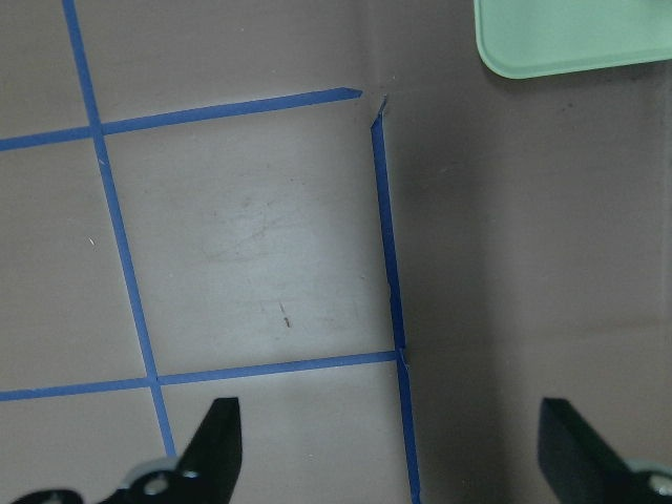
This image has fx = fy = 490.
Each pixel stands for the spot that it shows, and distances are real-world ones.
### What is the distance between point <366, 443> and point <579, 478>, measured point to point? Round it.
40 cm.

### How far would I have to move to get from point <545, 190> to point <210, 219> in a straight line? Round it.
30 cm.

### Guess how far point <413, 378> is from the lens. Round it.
47 cm.

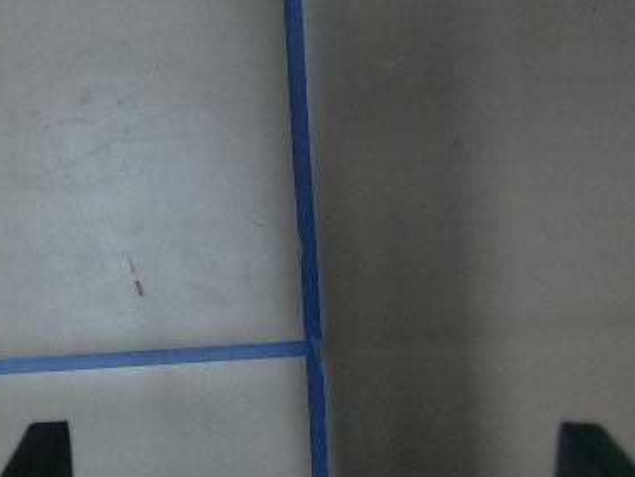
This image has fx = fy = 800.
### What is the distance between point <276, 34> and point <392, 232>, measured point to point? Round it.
13 cm.

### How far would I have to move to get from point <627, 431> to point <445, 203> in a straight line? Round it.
19 cm.

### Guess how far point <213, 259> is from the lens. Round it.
47 cm.

